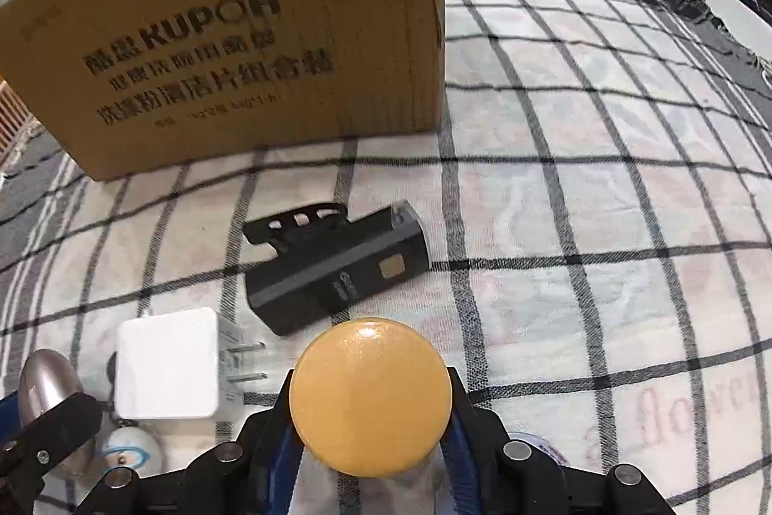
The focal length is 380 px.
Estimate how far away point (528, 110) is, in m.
0.190
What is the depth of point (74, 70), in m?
0.122
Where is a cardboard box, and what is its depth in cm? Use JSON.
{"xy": [263, 0], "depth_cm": 11.0}
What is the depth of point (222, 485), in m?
0.064
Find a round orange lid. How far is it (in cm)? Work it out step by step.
Pixel: (369, 390)
Edge pixels: (290, 397), (451, 397)
Apparent size = 451 - 290 = 161 px
Real size: about 3.9 cm
Distance = focal length * real size / apparent size = 380 * 3.9 / 161 = 9.2 cm
